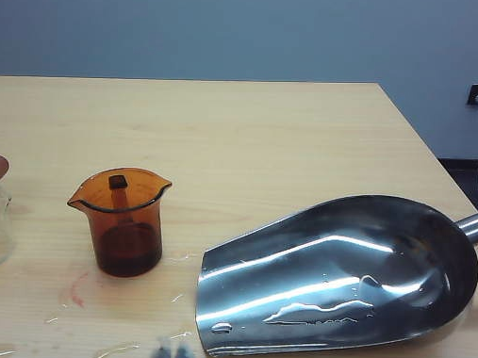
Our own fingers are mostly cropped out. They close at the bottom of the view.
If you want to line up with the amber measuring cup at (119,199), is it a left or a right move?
left
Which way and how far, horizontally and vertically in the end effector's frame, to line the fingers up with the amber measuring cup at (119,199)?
2.6 inches left / 3.7 inches down
